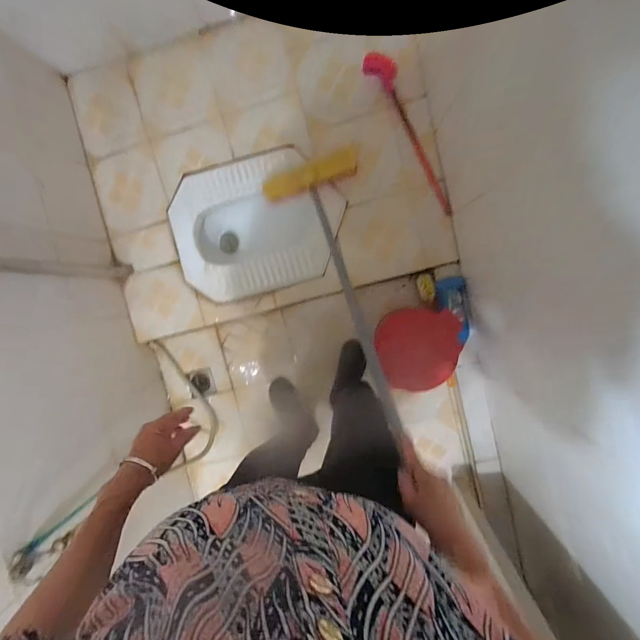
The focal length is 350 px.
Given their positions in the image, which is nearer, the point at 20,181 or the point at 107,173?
the point at 20,181

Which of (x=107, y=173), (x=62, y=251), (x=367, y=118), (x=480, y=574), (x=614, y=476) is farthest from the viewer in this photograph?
(x=107, y=173)

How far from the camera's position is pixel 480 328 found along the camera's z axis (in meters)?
1.04

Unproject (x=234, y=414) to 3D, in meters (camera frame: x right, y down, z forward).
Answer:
(-0.320, 0.352, 1.312)

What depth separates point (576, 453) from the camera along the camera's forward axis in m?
0.65

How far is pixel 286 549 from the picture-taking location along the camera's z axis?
8.59 inches

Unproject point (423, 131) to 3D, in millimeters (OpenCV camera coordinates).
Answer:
(331, -601, 1119)

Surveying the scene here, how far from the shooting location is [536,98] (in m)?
0.65

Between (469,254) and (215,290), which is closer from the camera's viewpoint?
(469,254)

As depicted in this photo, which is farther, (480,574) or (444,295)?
(444,295)

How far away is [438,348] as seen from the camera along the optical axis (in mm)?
945

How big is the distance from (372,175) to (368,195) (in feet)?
0.21

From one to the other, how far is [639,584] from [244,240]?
1345mm

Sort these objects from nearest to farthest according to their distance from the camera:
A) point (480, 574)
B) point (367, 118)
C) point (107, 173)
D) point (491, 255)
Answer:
1. point (480, 574)
2. point (491, 255)
3. point (367, 118)
4. point (107, 173)

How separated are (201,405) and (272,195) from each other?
0.80 metres

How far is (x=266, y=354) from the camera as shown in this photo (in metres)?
1.30

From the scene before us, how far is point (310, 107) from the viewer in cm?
116.9

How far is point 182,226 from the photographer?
1.22 meters

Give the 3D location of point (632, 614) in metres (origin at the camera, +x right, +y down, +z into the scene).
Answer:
(0.530, 0.498, 0.595)

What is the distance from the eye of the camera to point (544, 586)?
110.8cm

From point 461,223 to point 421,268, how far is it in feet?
0.60

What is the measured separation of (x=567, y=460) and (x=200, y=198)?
124.5 cm

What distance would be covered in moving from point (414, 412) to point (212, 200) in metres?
1.02
